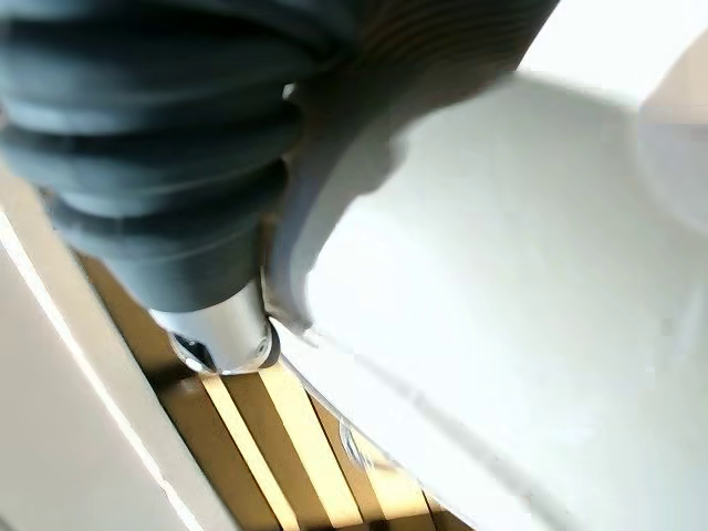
Relative to the camera, pixel x=108, y=79 sits at a depth of 7.8cm.
Pixel x=125, y=85 and pixel x=81, y=138 are 1.8cm apart.
The z-distance from the camera to pixel x=552, y=486 is 11.2cm.
distance from pixel x=552, y=486 to pixel x=108, y=79 is roughly 16.7cm
Pixel x=107, y=19 has a depth from the camera of 7.6cm.
Pixel x=125, y=85 appears at a camera distance of 8.0cm.
